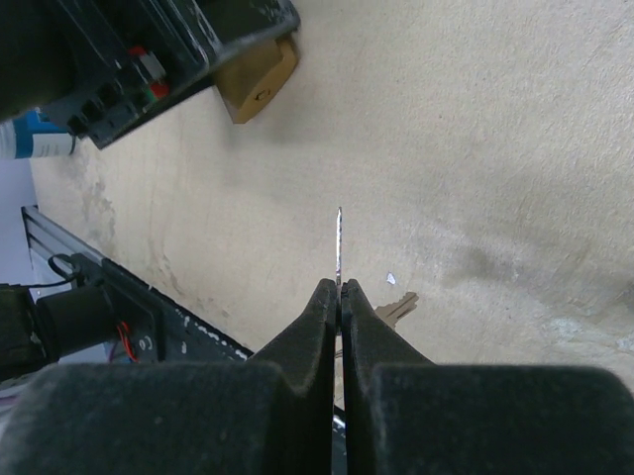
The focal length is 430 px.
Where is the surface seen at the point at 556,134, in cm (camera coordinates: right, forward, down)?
(8.6, 14.9, -3.7)

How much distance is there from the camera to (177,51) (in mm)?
164

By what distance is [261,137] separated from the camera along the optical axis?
0.854 ft

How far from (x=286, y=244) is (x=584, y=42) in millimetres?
180

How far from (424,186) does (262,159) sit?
11.2 cm

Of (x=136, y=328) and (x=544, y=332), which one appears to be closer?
(x=544, y=332)

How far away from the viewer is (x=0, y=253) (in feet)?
2.11

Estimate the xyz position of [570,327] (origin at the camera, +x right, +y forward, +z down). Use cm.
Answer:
(9.8, 15.9, 3.5)

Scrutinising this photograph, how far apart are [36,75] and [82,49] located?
0.02m

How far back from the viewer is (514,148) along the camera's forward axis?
160 mm

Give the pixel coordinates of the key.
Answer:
[339, 243]

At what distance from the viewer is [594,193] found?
14.4cm

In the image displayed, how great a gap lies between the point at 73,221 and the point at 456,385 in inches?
22.72

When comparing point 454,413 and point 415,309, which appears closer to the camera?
point 454,413

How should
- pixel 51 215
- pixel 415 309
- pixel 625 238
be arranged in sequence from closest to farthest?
pixel 625 238 → pixel 415 309 → pixel 51 215

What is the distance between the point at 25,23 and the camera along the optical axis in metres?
0.16

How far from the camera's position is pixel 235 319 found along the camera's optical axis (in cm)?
32.5

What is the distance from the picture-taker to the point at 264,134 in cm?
25.8
